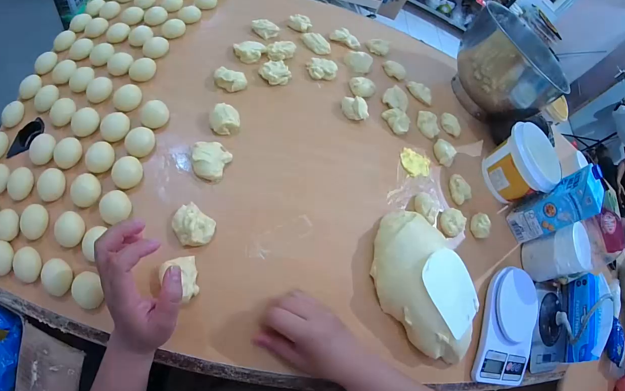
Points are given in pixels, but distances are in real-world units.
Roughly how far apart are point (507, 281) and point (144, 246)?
0.506m

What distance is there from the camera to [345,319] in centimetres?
35.6

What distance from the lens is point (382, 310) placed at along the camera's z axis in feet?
1.225

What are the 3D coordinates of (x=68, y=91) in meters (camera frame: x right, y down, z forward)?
(-0.374, -0.179, 0.355)

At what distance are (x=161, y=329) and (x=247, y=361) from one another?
119 millimetres

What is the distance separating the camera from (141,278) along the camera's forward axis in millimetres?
303

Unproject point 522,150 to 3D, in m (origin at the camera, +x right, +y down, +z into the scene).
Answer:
(0.357, -0.087, 0.436)

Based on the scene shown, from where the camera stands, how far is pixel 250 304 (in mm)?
326

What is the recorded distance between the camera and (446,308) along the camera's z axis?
33.9 centimetres

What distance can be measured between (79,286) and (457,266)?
1.510ft

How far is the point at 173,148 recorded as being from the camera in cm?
37.4

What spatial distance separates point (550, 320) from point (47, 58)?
105.2 centimetres

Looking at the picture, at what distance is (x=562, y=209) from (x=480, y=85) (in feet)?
0.937

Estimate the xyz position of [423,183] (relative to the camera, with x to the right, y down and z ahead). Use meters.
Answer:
(0.178, -0.022, 0.476)

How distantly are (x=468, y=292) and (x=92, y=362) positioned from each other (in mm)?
479

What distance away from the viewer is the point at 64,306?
260mm

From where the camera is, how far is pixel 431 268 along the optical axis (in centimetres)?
34.4

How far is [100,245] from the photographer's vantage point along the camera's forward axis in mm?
207
